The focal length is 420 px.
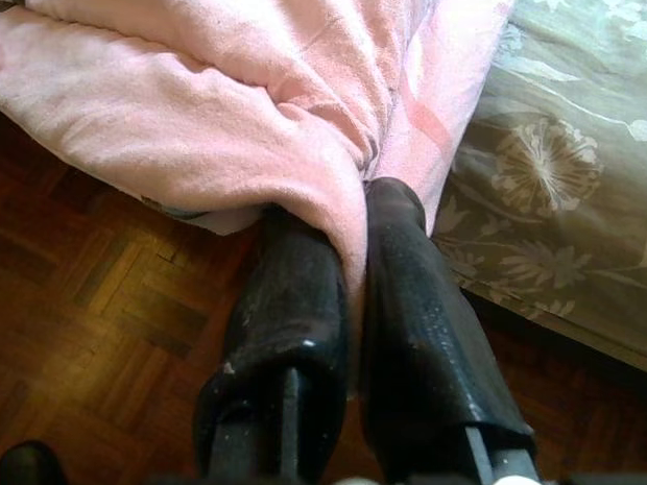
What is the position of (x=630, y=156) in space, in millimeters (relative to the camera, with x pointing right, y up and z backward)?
(250, 70, -339)

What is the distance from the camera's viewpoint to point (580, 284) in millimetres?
431

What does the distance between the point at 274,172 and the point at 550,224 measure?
37.3 centimetres

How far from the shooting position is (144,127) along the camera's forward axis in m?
0.08

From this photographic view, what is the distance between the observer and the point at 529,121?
13.13 inches

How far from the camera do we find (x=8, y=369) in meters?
0.60

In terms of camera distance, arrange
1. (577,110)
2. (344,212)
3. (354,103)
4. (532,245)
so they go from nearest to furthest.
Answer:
(344,212), (354,103), (577,110), (532,245)

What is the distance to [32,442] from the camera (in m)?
0.59

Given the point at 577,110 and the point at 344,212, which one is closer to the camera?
the point at 344,212

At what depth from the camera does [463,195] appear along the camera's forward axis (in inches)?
15.00

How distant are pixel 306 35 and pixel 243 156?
0.113ft

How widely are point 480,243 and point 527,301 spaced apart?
120 millimetres

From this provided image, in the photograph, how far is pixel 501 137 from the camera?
0.34 metres

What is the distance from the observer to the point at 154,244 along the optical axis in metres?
0.68

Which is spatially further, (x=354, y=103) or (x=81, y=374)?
(x=81, y=374)

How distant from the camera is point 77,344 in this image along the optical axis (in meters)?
0.63

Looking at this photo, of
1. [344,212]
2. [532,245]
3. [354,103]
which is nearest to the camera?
[344,212]

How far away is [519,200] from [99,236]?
61.0 centimetres

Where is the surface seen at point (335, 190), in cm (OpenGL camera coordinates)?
(0.2, 0.8, -6.5)

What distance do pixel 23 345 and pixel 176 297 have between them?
0.733ft

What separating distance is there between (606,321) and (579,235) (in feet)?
0.54

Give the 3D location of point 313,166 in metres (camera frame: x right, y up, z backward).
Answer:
(-0.002, 0.012, -0.067)

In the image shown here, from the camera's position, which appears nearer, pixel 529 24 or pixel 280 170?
pixel 280 170
